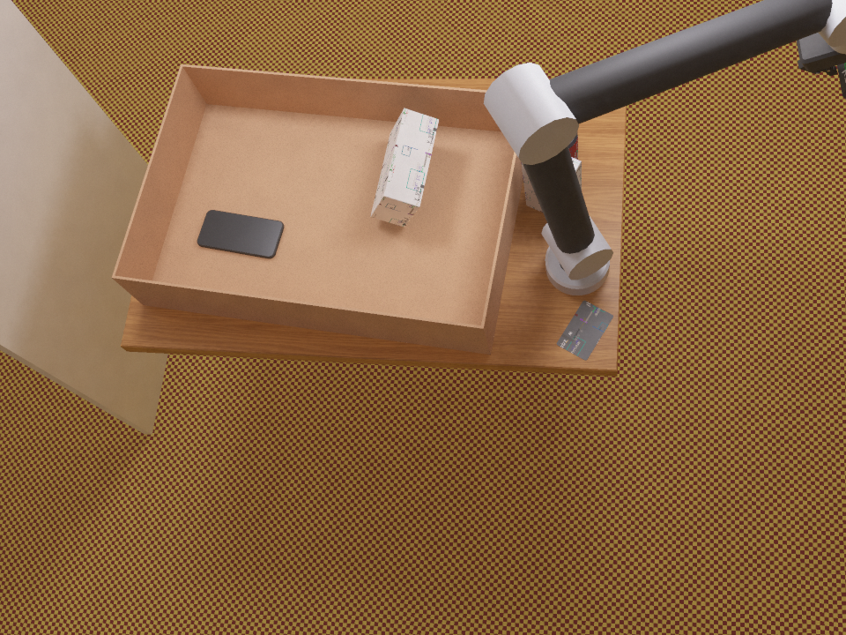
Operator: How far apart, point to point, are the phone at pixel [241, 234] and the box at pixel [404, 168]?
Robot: about 0.32 m
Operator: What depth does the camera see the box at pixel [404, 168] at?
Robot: about 1.57 m
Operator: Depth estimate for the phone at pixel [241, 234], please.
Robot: about 1.68 m
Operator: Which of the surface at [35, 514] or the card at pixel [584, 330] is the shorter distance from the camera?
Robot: the card at pixel [584, 330]
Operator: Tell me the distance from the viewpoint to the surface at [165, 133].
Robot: about 1.66 m
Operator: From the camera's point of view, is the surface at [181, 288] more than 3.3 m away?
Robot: no
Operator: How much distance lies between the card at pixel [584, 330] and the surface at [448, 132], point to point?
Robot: about 0.43 m
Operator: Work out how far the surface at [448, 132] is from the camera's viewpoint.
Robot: about 1.69 m
